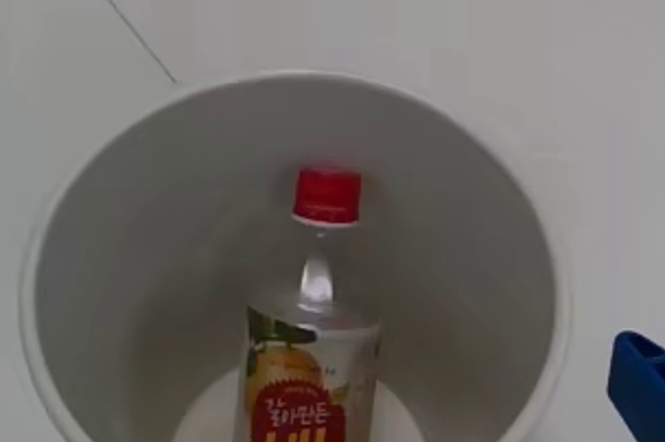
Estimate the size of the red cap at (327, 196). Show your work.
Real size ≈ 3.0 cm
Endpoints: (296, 196), (359, 196)
Size in the image = 359 − 296 = 63 px
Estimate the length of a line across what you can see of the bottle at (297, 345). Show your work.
Real size ≈ 5.9 cm
Endpoints: (248, 340), (376, 354)
Size in the image = √((376 − 248)² + (354 − 340)²) = 129 px
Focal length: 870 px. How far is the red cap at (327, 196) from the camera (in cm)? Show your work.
Distance = focal length × real size / size in the image = 870 × 3.0 / 63 = 41.4 cm
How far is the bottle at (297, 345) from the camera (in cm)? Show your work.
Distance = focal length × real size / size in the image = 870 × 5.9 / 129 = 39.8 cm
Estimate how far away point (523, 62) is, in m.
0.717
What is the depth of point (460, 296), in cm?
41.4
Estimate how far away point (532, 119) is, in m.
0.675
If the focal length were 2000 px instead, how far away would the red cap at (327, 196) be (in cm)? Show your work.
Distance = focal length × real size / size in the image = 2000 × 3.0 / 63 = 95.2 cm
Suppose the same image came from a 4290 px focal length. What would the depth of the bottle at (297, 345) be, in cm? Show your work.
Distance = focal length × real size / size in the image = 4290 × 5.9 / 129 = 196.2 cm
